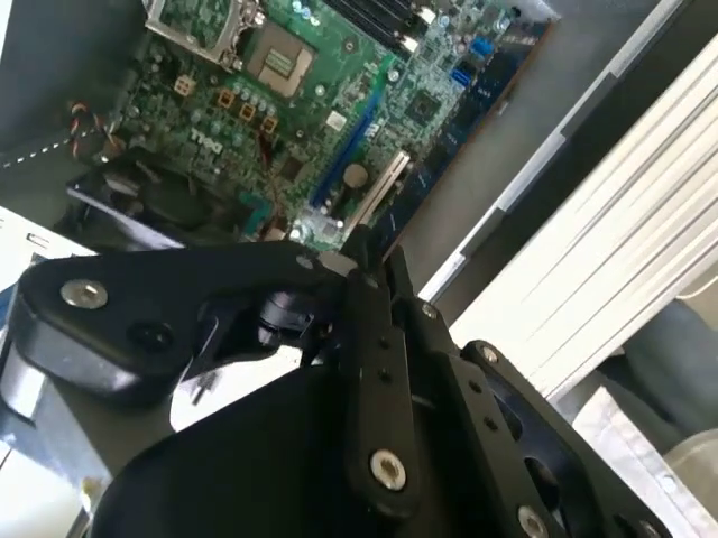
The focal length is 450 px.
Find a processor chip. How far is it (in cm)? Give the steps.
Location: (281, 62)
Edges: (265, 84), (293, 35)
Size in the image = √((293 - 265)² + (84 - 35)²) = 56 px
Real size ≈ 4.1 cm
Distance from the camera = focal length · real size / size in the image = 450 · 4.1 / 56 = 32.9 cm
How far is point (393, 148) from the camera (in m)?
0.37
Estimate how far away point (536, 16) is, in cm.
33.0
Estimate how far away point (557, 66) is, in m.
0.30
